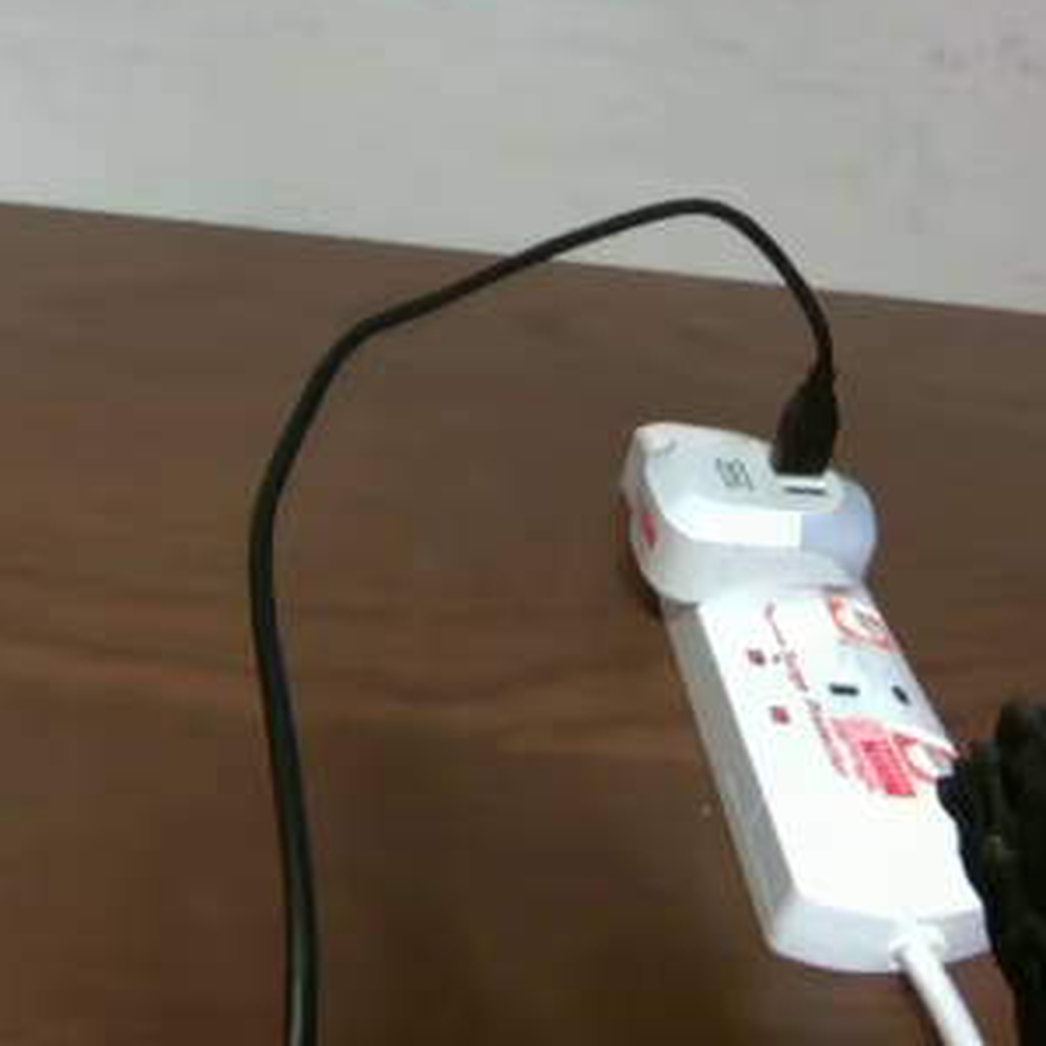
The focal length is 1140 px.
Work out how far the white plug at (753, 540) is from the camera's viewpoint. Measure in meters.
0.342 meters
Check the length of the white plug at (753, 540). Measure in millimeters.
162 millimeters
